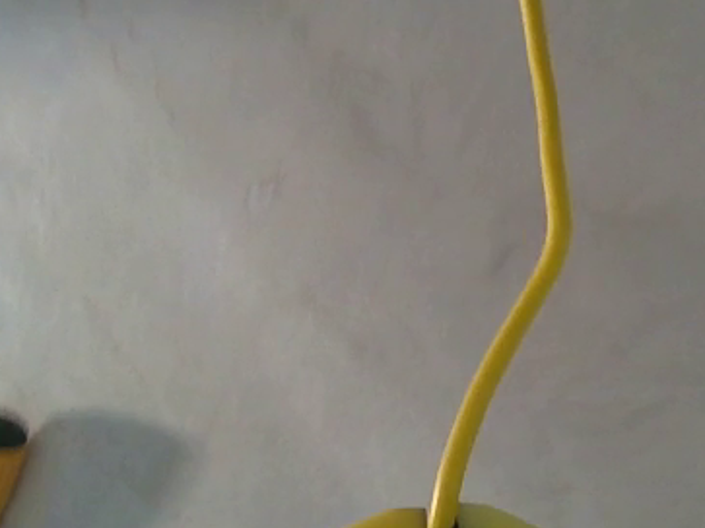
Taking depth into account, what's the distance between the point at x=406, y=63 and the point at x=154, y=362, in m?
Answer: 0.119
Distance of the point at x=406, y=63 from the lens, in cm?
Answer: 21.2
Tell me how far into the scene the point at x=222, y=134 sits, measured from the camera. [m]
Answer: 0.233
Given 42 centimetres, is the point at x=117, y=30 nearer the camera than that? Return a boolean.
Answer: True
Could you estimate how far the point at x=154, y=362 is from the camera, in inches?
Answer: 9.6
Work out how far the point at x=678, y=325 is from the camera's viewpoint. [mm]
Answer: 187
